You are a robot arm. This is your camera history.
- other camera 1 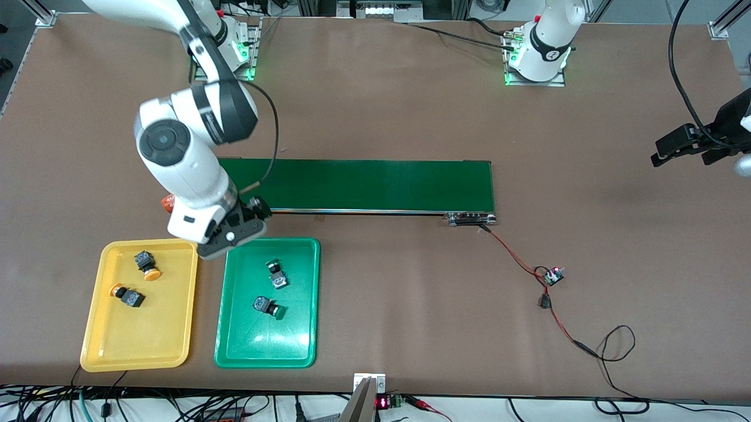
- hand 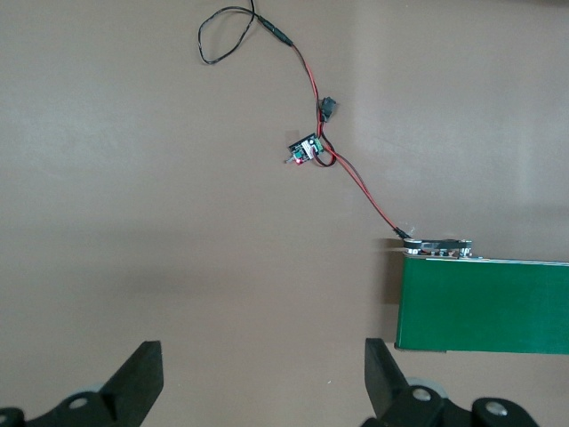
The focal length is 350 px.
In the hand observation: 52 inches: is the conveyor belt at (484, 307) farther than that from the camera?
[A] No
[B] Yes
[A]
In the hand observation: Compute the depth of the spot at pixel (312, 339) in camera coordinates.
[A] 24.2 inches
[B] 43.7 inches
[A]
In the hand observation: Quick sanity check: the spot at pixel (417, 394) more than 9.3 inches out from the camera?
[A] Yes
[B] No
[B]
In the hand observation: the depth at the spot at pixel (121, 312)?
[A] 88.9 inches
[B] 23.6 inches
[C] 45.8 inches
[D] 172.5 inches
[B]
